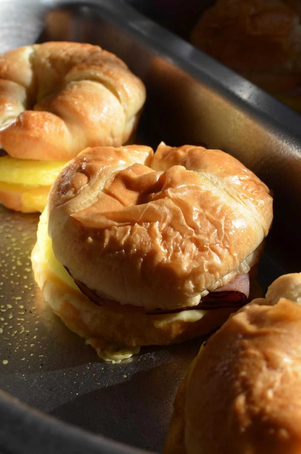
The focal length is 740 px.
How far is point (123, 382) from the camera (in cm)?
31.7
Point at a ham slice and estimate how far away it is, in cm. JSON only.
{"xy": [206, 303], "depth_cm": 31.8}
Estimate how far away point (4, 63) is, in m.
0.409
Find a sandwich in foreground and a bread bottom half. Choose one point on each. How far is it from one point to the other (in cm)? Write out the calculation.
Sandwich in foreground: pixel (150, 243), depth ~ 30.1 cm
Bread bottom half: pixel (107, 320), depth ~ 32.1 cm
Offset across the image ~ 3.9 cm
Depth offset = 32.1 - 30.1 = 2.0 cm
Total distance = sqrt(offset across the image**2 + depth offset**2) = sqrt(3.9**2 + 2.0**2) = 4.4 cm
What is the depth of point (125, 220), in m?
0.308
